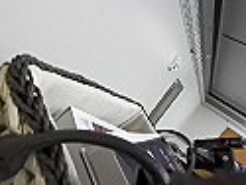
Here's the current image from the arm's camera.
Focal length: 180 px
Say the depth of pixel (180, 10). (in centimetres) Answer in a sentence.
The range from the camera to pixel (180, 10) is 106.1 centimetres.
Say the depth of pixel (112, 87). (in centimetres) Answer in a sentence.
The range from the camera to pixel (112, 87) is 99.7 centimetres.
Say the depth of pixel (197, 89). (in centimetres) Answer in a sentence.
The range from the camera to pixel (197, 89) is 282.9 centimetres.
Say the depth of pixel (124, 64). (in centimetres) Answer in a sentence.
The range from the camera to pixel (124, 64) is 95.0 centimetres.
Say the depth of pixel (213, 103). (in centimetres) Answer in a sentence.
The range from the camera to pixel (213, 103) is 393.4 centimetres.
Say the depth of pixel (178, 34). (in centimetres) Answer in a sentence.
The range from the camera to pixel (178, 34) is 120.4 centimetres.
